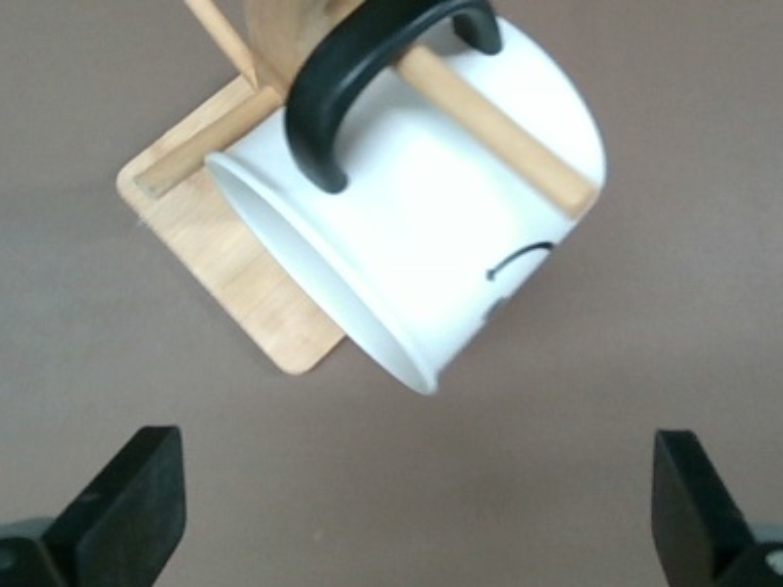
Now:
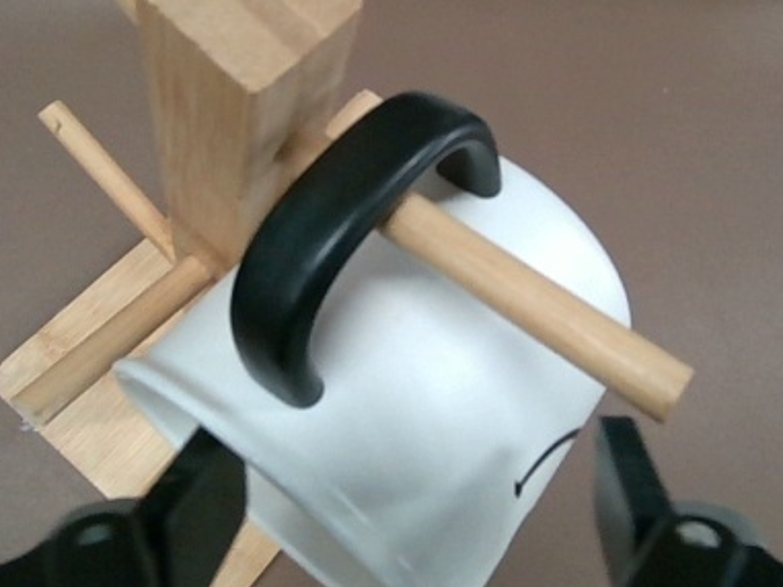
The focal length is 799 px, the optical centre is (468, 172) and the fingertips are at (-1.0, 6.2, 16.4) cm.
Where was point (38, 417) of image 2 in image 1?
[149, 198]
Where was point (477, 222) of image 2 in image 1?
[470, 72]
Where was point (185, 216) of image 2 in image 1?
[264, 52]
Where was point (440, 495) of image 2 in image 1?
[429, 267]
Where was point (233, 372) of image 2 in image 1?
[287, 165]
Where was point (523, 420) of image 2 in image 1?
[500, 226]
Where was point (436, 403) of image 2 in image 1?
[432, 203]
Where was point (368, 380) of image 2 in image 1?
[383, 181]
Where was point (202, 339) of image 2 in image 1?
[268, 141]
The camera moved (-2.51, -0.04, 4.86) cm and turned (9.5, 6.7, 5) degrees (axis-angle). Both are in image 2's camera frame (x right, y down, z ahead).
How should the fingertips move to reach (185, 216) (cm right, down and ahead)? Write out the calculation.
Match in image 1: (264, 52)
Lens distortion: small
Corrected for the turn = (264, 52) rotated by (-9.5, -6.7, -5) degrees = (159, 206)
Parallax in x = 159 - 185 = -26 px
Pixels from centre = 159 - 468 = -309 px
Depth = (focal length * move right - pixels from centre * move ahead) / parallax = (799 * (-2.51) - (-309) * 4.86) / (-26) = (-2005.49 - (-1501.74)) / (-26) = -503.75 / (-26) = 19.4 cm
Right of the camera = (x - centre x) * depth / focal length = (185 - 468) * 19.4 / 799 = -6.9 cm
Down from the camera = (y - centre y) * depth / focal length = (216 - 172) * 19.4 / 799 = 1.1 cm
Offset = (right, down, depth) - fingertips = (-6.9, 1.1, 19.4) - (-1.0, 6.2, 16.4) = (-5.9, -5.1, 3.0) cm
Is that point where the fingertips would close? no
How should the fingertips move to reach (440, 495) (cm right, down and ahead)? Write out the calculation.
Match in image 1: (429, 267)
Lens distortion: small
Corrected for the turn = (429, 267) rotated by (-9.5, -6.7, -5) degrees = (346, 415)
Parallax in x = 346 - 440 = -94 px
Pixels from centre = 346 - 468 = -122 px
Depth = (focal length * move right - pixels from centre * move ahead) / parallax = (799 * (-2.51) - (-122) * 4.86) / (-94) = (-2005.49 - (-592.92)) / (-94) = -1412.57 / (-94) = 15.0 cm
Right of the camera = (x - centre x) * depth / focal length = (440 - 468) * 15.0 / 799 = -0.5 cm
Down from the camera = (y - centre y) * depth / focal length = (495 - 172) * 15.0 / 799 = 6.1 cm
Offset = (right, down, depth) - fingertips = (-0.5, 6.1, 15.0) - (-1.0, 6.2, 16.4) = (0.5, -0.1, -1.4) cm
Is that point where the fingertips would close? yes
